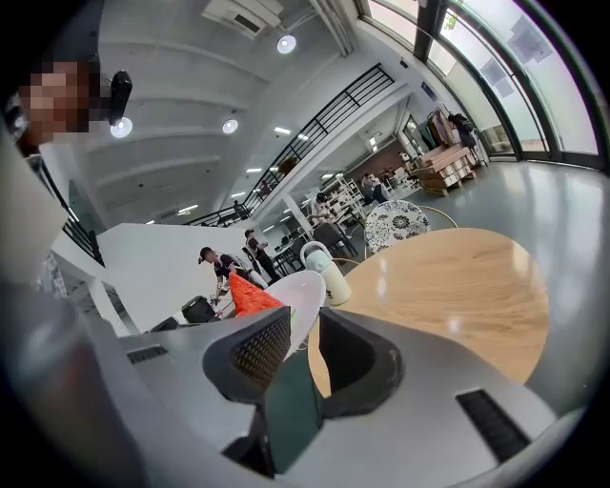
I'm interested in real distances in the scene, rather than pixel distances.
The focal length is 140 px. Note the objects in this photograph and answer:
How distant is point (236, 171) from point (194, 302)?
15.833 ft

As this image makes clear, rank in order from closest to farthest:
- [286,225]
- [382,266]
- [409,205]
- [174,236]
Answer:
[382,266], [409,205], [174,236], [286,225]

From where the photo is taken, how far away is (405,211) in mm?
744

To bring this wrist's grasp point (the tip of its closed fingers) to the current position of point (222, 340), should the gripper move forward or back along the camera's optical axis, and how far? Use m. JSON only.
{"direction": "back", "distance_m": 0.052}

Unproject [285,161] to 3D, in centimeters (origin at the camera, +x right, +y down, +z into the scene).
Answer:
(-69.2, -278.9, 474.6)

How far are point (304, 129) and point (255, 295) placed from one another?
5.328 metres

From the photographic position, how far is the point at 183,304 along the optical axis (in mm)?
2306

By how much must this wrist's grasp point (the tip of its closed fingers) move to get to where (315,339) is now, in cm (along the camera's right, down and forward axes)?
(3.6, 21.4, 23.4)

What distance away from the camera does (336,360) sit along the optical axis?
0.079 metres

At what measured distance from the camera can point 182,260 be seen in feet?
9.264

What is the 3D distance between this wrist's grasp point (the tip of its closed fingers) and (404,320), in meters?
0.270

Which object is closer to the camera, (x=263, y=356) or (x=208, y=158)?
(x=263, y=356)

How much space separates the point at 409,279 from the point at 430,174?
3.002 meters

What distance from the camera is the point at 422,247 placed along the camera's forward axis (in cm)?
39.7

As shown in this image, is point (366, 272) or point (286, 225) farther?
point (286, 225)

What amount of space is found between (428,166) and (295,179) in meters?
3.731

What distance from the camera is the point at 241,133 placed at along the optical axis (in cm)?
380.2

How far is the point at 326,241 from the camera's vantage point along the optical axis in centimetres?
241.0

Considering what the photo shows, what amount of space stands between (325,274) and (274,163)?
572.4cm

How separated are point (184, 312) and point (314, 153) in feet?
16.609

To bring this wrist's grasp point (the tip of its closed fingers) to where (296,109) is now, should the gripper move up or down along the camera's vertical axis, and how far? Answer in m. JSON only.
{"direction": "up", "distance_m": 4.165}

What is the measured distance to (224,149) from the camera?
3.992m

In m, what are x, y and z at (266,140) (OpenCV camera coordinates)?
(-1.337, -3.450, 4.349)

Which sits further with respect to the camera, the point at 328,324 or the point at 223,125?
the point at 223,125

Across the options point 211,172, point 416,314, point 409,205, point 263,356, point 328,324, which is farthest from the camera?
point 211,172

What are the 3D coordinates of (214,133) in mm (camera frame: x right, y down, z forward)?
(-2739, -3229, 3381)

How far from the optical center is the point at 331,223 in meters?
2.303
